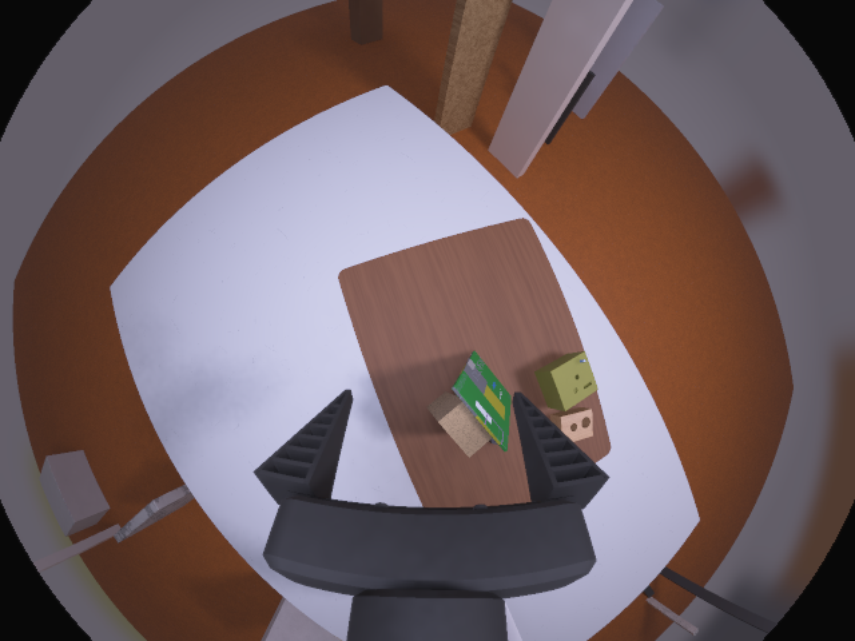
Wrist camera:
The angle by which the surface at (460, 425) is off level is 0°.
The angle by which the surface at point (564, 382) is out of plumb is 89°.
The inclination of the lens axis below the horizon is 78°.
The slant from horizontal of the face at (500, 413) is 61°.
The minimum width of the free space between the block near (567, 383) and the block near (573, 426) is 0.012 meters.
